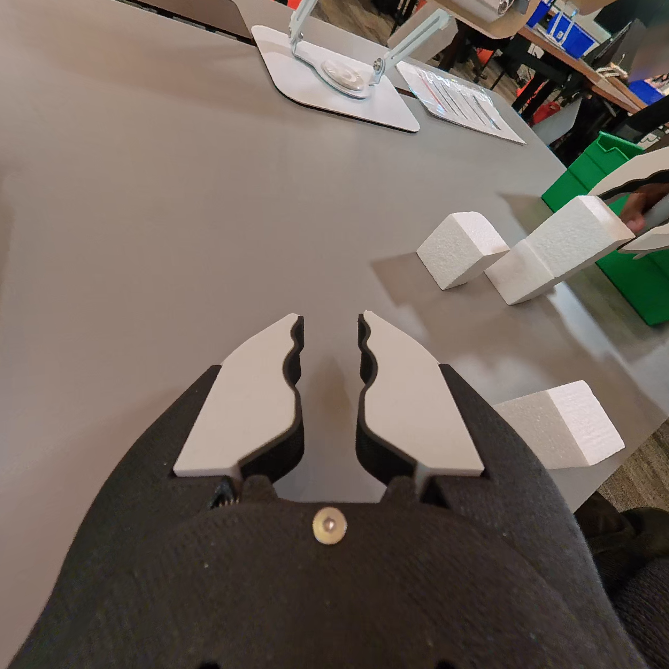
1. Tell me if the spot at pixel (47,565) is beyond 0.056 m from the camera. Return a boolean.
True
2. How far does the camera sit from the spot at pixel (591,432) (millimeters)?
180 mm
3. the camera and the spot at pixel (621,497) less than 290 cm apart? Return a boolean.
True
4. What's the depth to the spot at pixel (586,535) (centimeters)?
27.0 cm
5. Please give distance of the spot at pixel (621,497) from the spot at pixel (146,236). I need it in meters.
1.907 m
